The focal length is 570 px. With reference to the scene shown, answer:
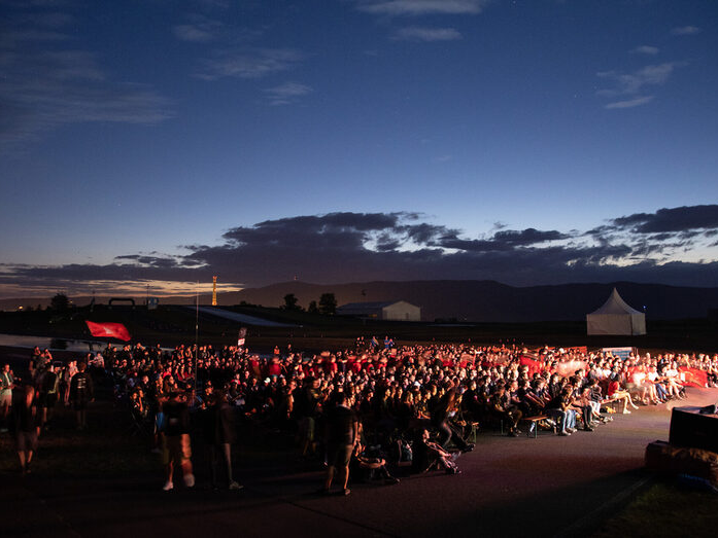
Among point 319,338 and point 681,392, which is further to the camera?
point 319,338

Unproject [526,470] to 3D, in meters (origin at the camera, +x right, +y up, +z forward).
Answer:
(2.80, -3.37, 9.53)

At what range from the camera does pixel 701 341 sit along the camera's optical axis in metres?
45.2

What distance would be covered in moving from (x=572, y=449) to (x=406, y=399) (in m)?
3.41

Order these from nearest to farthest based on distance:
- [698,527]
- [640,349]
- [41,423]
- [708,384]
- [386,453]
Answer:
[698,527]
[386,453]
[41,423]
[708,384]
[640,349]

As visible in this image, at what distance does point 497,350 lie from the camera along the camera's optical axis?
2722 cm

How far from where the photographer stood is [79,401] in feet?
43.6

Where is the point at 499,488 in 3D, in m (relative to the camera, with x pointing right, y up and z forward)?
(2.08, -3.26, 8.48)

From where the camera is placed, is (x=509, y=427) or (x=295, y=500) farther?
(x=509, y=427)

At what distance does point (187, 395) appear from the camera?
12.3 metres

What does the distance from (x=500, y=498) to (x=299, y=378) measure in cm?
777

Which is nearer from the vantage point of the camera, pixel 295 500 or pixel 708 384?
pixel 295 500

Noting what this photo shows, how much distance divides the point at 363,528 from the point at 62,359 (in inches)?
925

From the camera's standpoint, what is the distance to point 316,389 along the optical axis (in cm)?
1156

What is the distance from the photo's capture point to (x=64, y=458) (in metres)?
10.4

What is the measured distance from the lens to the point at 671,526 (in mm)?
6938

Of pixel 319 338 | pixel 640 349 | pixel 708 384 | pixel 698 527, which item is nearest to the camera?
pixel 698 527

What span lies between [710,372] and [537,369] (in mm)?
7724

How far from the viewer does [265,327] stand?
7035 centimetres

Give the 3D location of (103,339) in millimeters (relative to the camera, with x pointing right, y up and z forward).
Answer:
(-22840, -6384, 51266)

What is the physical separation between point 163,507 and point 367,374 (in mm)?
9613

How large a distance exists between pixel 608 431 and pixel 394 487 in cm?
702

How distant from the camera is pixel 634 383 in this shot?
17764 mm
